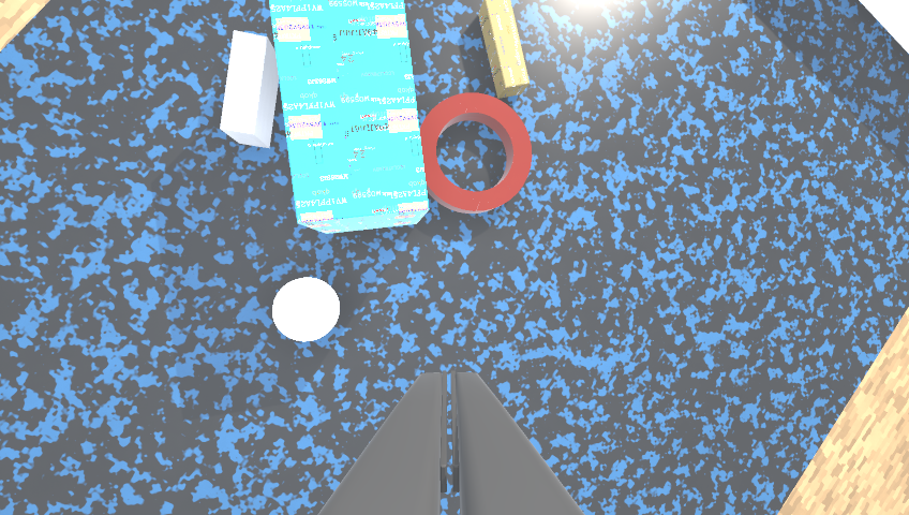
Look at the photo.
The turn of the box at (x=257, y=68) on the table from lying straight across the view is 83 degrees.
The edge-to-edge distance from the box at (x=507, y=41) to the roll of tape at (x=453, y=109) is 11 mm.
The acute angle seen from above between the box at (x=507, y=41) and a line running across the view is 76 degrees.
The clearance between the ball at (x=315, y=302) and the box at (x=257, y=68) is 126 mm.
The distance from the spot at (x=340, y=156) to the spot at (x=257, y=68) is 145 mm.
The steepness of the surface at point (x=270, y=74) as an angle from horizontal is 90 degrees.
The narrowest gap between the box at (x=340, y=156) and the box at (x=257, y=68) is 21 mm.
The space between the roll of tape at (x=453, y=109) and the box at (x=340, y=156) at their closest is 6 mm.
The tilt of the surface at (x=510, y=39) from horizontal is 0 degrees.
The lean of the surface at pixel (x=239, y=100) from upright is 90 degrees.
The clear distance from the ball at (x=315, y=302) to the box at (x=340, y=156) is 42 mm.
